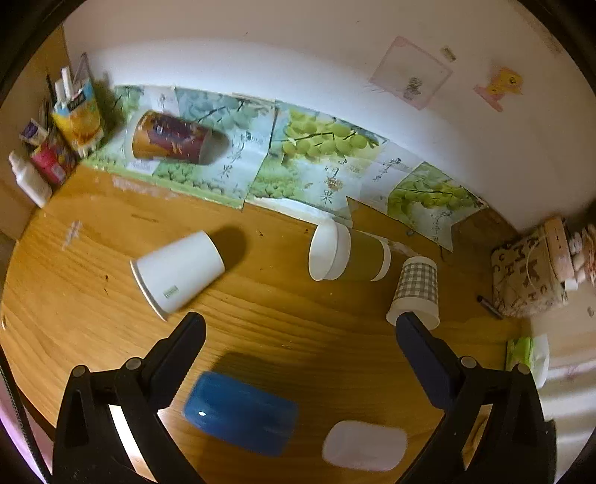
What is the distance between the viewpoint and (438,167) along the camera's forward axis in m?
0.267

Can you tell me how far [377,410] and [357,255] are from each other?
0.691 feet

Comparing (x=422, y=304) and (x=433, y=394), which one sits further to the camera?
(x=422, y=304)

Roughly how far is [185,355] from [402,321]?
100mm

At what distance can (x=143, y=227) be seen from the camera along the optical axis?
0.247m

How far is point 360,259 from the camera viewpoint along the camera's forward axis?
0.239m

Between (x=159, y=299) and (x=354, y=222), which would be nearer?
(x=159, y=299)

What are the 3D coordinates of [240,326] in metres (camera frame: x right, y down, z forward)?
(-0.065, 0.086, 0.237)

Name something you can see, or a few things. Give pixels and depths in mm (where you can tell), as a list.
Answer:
- checked cup [416,294]: 239 mm
- blue cup [240,413]: 157 mm
- juice carton [76,119]
- white paper cup [178,274]: 187 mm
- wooden table [283,309]: 256 mm
- printed red-brown cup [171,137]: 236 mm

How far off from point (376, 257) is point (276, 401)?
186 mm

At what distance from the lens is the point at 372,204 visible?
34.3 centimetres

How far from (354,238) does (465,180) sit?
0.707 feet

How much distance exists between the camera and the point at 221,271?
8.94 inches

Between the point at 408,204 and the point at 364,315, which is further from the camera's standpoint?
the point at 408,204

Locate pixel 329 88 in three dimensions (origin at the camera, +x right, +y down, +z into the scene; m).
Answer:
(0.035, -0.184, 0.212)

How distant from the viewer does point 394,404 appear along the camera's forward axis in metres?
0.238

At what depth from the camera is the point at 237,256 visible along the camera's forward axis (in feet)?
0.872

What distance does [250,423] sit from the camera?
0.506 ft
